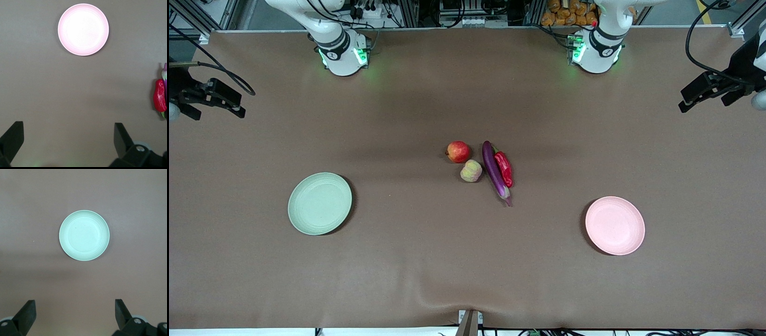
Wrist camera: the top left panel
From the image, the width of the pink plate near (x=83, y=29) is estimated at 19.8 cm.
